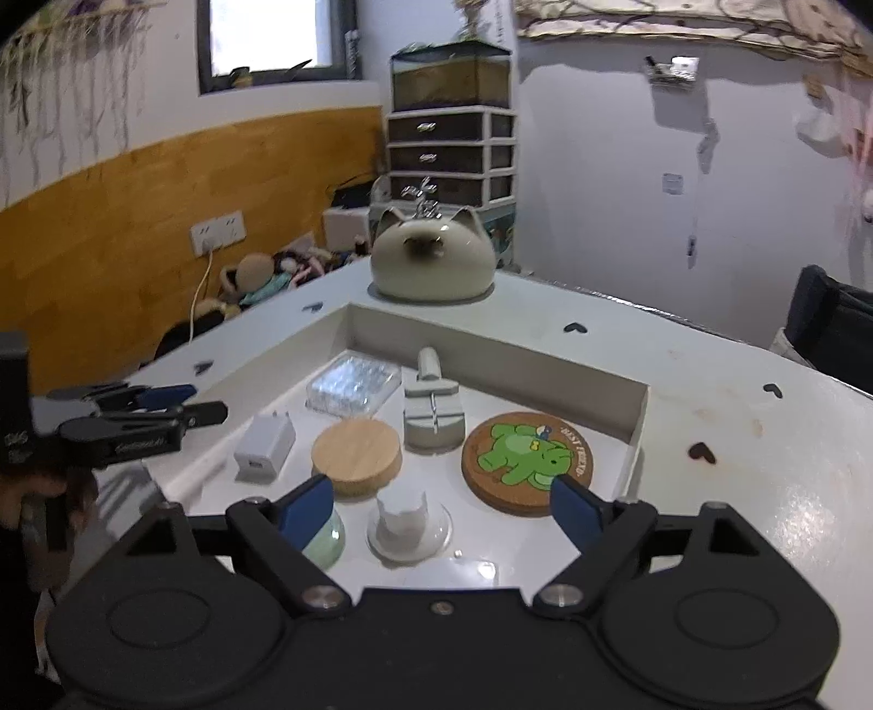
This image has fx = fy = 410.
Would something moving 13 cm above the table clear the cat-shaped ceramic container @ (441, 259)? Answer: yes
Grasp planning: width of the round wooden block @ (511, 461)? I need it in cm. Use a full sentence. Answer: In reality, the round wooden block @ (511, 461) is 9.7 cm wide.
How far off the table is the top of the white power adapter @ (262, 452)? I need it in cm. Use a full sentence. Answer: Measured up from the table, the highest point of the white power adapter @ (262, 452) is at 2.9 cm.
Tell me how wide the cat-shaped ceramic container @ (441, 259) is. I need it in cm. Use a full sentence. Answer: The true width of the cat-shaped ceramic container @ (441, 259) is 11.1 cm.
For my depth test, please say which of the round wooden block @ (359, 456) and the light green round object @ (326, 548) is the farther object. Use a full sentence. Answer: Of the pair the round wooden block @ (359, 456) and the light green round object @ (326, 548), the one farther out is the round wooden block.
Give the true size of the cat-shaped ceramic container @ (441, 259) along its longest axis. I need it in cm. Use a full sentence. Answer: At full length, the cat-shaped ceramic container @ (441, 259) measures close to 17.0 cm.
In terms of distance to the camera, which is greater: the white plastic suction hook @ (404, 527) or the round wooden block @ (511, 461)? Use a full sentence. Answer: Comparing how far the white plastic suction hook @ (404, 527) and the round wooden block @ (511, 461) are from the camera, the farther is the round wooden block.
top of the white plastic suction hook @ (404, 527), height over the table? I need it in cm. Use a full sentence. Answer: The top of the white plastic suction hook @ (404, 527) is 4.1 cm above the table.
